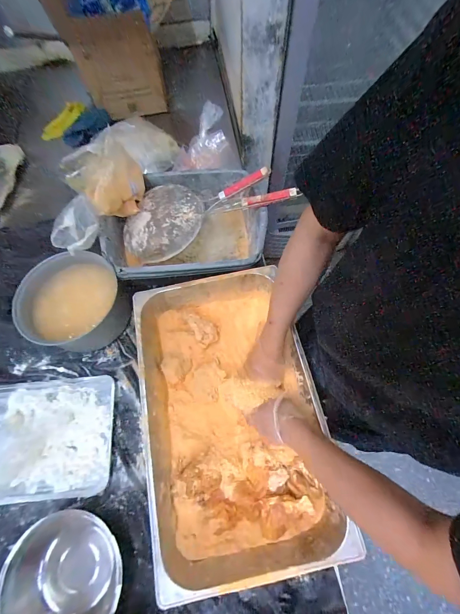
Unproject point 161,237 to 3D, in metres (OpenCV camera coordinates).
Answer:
(-0.161, -0.164, 0.646)

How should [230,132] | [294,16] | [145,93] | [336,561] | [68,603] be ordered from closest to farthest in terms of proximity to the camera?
[336,561] → [68,603] → [294,16] → [230,132] → [145,93]

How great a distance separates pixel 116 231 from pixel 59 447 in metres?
0.529

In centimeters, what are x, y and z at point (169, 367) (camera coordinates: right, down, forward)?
(-13.9, 13.9, 63.2)

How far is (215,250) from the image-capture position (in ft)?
2.587

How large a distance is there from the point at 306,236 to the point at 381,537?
0.391m

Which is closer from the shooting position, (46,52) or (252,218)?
(252,218)

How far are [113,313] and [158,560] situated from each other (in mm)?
487

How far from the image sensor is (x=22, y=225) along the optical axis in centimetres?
86.5

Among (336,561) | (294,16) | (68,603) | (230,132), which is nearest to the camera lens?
(336,561)

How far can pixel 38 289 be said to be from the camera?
2.056ft

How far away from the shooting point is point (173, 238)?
64.8 cm

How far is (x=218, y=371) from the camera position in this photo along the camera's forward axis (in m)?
0.642

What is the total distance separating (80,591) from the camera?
0.525 meters

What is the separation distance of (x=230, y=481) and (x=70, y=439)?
0.372 meters

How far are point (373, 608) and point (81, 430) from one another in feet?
4.704

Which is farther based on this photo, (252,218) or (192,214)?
(252,218)

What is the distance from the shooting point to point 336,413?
44.1cm

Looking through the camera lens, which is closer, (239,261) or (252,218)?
(239,261)

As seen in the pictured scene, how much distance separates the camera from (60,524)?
0.529m

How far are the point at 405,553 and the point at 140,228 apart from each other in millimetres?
708

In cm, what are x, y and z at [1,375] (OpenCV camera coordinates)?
(-56.4, 16.8, 67.6)

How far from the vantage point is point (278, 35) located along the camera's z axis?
2.356 feet
